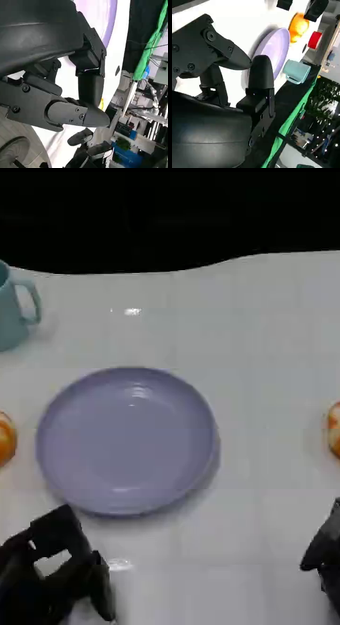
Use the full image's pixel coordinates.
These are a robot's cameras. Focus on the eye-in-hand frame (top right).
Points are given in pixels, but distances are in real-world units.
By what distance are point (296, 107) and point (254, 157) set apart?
44.6cm

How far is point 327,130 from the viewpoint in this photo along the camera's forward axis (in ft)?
14.208

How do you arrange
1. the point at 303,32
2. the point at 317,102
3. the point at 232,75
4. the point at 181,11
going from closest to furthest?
the point at 181,11
the point at 232,75
the point at 303,32
the point at 317,102

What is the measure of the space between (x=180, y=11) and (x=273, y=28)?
0.244 m

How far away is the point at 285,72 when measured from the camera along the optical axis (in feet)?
1.934

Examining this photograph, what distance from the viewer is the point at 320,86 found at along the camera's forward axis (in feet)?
12.686

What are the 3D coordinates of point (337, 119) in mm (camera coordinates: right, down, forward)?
(2510, 1105, 4191)

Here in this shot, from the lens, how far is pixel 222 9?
190mm

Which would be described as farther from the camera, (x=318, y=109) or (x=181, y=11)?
(x=318, y=109)

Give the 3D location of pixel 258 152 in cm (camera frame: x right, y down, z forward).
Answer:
(1.8, 40.7, 80.3)

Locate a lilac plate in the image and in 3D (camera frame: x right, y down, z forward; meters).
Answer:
(274,47), at (0.052, -0.105, 0.390)

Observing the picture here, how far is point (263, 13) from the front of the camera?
279 millimetres

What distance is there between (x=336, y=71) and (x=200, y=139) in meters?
2.841

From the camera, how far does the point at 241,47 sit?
0.268 metres

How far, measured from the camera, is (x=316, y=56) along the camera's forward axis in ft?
7.004

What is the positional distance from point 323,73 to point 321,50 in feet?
2.366

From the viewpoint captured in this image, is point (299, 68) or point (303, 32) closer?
point (303, 32)

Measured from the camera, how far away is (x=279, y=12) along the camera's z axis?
0.337m
